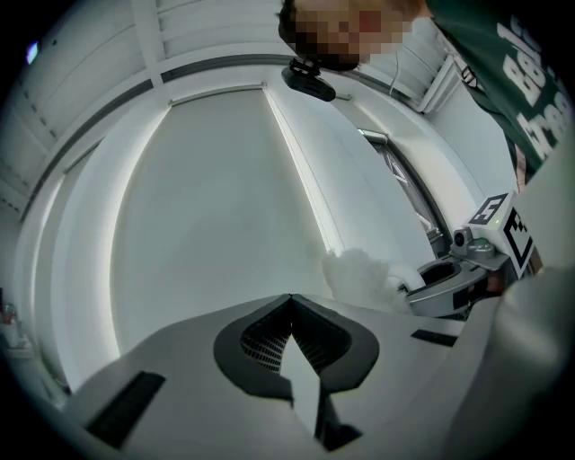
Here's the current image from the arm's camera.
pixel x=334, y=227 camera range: 12 in
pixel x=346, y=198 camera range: 10 in
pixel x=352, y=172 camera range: 9 in
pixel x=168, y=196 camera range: 14 in
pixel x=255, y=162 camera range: 18 in
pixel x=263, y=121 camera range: 23 in
